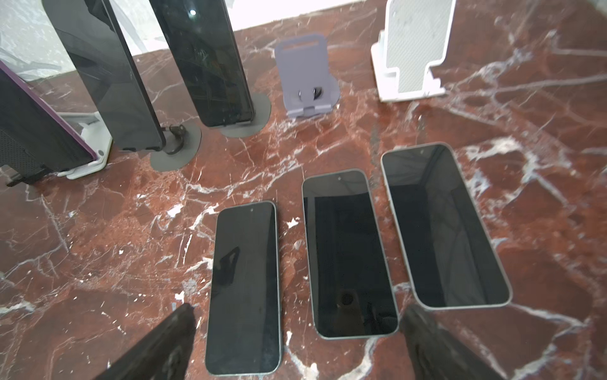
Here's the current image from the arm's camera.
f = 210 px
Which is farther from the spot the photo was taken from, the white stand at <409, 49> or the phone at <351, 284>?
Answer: the white stand
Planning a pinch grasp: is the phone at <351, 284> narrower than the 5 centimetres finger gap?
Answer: no
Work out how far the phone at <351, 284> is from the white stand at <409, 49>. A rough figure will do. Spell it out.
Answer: twenty-four centimetres
